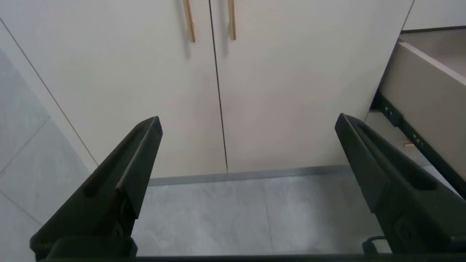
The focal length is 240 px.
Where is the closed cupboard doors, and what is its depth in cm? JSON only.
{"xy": [292, 73], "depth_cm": 56.4}
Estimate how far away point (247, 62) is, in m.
0.539
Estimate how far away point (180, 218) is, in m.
0.828
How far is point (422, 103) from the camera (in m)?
0.492
